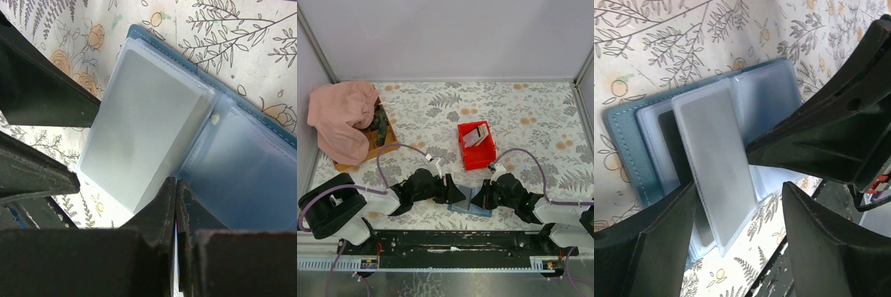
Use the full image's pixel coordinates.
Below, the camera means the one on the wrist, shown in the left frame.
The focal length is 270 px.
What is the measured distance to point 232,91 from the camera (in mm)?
127

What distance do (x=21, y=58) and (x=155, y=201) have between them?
111 millimetres

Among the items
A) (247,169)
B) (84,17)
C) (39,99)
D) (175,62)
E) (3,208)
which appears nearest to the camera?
(247,169)

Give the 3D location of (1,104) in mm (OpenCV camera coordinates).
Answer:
(-93, -28, 182)

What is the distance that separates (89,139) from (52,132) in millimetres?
95

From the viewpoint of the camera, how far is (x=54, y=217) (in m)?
0.268

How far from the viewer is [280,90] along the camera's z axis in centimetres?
11.1

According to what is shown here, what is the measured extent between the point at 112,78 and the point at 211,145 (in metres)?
0.069

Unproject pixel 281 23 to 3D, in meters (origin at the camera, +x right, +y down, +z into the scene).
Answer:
(0.057, -0.053, 0.108)

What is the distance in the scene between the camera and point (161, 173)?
0.147 m

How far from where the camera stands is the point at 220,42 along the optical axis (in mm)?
129

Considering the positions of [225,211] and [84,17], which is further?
[84,17]

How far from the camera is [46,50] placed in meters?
0.245

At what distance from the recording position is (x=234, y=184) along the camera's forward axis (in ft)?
0.408

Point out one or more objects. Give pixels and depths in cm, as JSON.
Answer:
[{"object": "raised sleeve", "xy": [142, 143], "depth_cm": 15.0}, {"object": "flat sleeves", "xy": [267, 172], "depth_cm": 11.4}]

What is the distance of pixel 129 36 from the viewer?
172mm

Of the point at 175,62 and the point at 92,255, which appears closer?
the point at 92,255

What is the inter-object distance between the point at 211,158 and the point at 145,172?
0.040m
